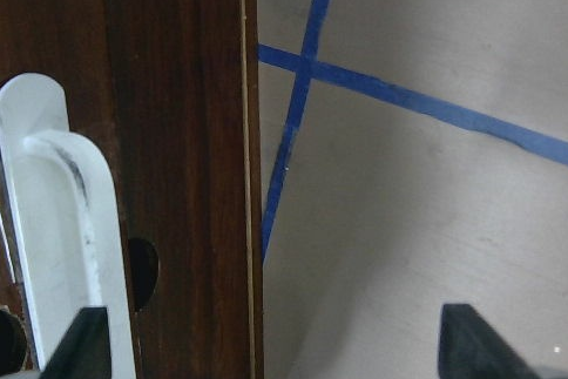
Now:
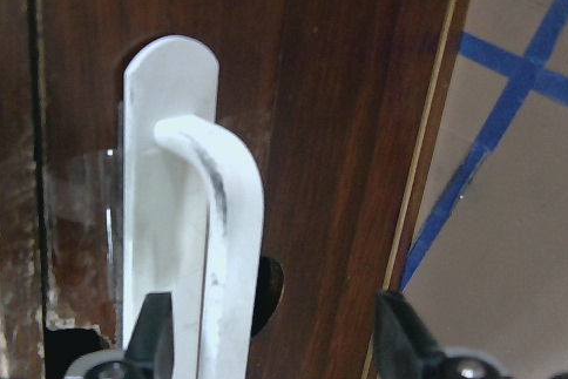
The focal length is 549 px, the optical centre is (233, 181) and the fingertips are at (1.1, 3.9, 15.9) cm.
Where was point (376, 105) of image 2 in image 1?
[201, 108]
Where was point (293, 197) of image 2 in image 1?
[150, 187]
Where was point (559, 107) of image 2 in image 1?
[331, 87]
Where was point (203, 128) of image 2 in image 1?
[60, 135]
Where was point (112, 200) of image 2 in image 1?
[0, 202]
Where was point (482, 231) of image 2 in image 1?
[307, 191]
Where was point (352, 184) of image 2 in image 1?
[198, 172]
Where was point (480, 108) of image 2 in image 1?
[283, 98]
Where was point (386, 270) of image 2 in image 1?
[246, 240]
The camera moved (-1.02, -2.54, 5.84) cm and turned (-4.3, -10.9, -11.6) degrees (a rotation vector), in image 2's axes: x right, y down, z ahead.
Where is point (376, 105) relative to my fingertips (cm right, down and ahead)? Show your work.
Same point in image 1: (201, 108)
Lens distortion: small
Without the rotation = (201, 108) rotated by (4.3, 10.9, 11.6) degrees = (326, 70)
Parallax in x = 326 - 376 = -50 px
Pixels from centre = 326 - 233 = 93 px
Depth = (focal length * move right - pixels from centre * move ahead) / parallax = (549 * (-1.02) - 93 * 5.84) / (-50) = (-559.98 - 543.12) / (-50) = -1103.1 / (-50) = 22.1 cm
Right of the camera = (x - centre x) * depth / focal length = (376 - 233) * 22.1 / 549 = 5.8 cm
Down from the camera = (y - centre y) * depth / focal length = (105 - 181) * 22.1 / 549 = -3.1 cm
Offset = (right, down, depth) - fingertips = (5.8, -3.1, 22.1) - (1.1, 3.9, 15.9) = (4.7, -7.0, 6.2) cm
Is that point where the fingertips would close? no
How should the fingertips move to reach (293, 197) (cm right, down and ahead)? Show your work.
Same point in image 1: (150, 187)
Lens distortion: small
Without the rotation = (150, 187) rotated by (4.3, 10.9, 11.6) degrees = (259, 140)
Parallax in y = 140 - 197 = -57 px
Pixels from centre = 140 - 181 = -41 px
Depth = (focal length * move down - pixels from centre * move ahead) / parallax = (549 * (-2.54) - (-41) * 5.84) / (-57) = (-1394.46 - (-239.44)) / (-57) = -1155.02 / (-57) = 20.3 cm
Right of the camera = (x - centre x) * depth / focal length = (293 - 233) * 20.3 / 549 = 2.2 cm
Down from the camera = (y - centre y) * depth / focal length = (197 - 181) * 20.3 / 549 = 0.6 cm
Offset = (right, down, depth) - fingertips = (2.2, 0.6, 20.3) - (1.1, 3.9, 15.9) = (1.1, -3.3, 4.4) cm
Is that point where the fingertips would close? no
